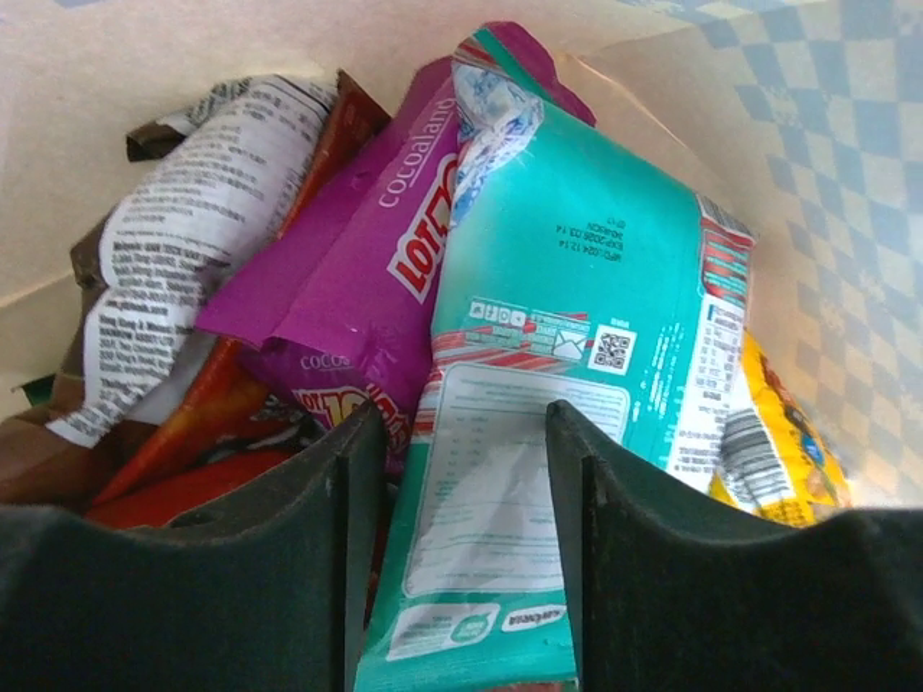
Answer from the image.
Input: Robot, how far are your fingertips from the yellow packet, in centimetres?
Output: 10.8
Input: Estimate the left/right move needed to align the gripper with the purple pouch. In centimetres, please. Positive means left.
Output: +3.2
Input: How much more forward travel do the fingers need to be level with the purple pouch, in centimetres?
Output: 1.4
